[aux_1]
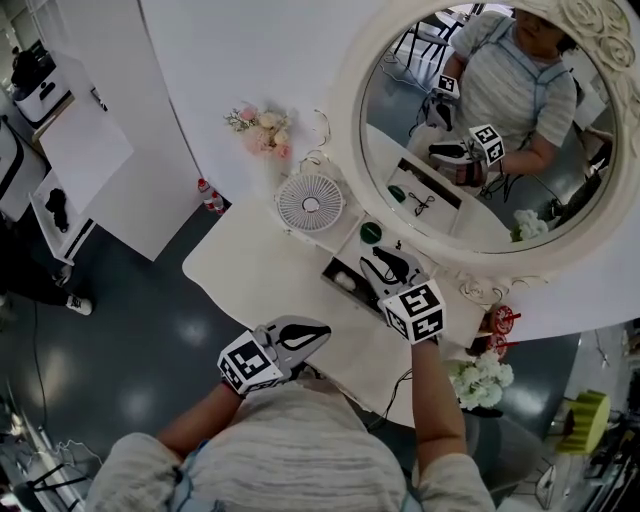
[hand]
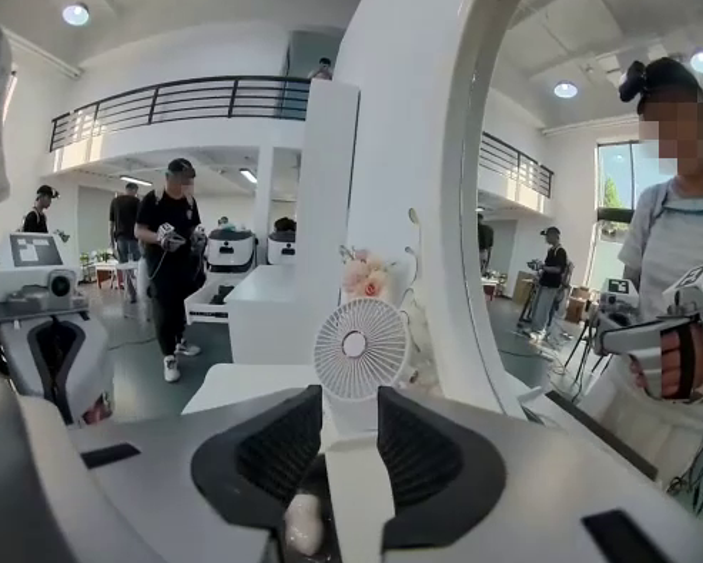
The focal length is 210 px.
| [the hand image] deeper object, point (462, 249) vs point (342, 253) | point (342, 253) |
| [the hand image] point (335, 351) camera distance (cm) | 30.3 |
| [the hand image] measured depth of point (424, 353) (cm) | 30.3 |
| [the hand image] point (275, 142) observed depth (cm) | 289.9 |
